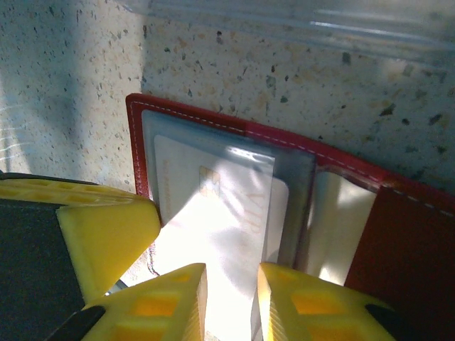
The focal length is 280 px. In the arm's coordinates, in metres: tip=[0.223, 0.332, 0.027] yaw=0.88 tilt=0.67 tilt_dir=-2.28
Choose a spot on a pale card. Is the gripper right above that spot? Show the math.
Pale card: pixel (213, 213)
Going straight down, the gripper lands at: (242, 266)
Gap right in the picture: about -0.013 m
Gap up in the picture: about 0.017 m
Picture right, in the arm's axes = (cos(yaw), sin(yaw)) = (cos(0.88), sin(0.88)) = (0.637, 0.771)
Picture up, in the arm's axes = (-sin(yaw), cos(yaw)) = (-0.771, 0.637)
Move = gap right * picture right + gap up * picture up = -0.013 * (0.637, 0.771) + 0.017 * (-0.771, 0.637) = (-0.021, 0.001) m
New position = tip + move = (0.223, 0.332) + (-0.021, 0.001) = (0.202, 0.333) m
Length of the move = sqrt((-0.021)^2 + 0.001^2) = 0.021 m
Lined up (within 0.02 m)? 0.021 >= 0.02, so no
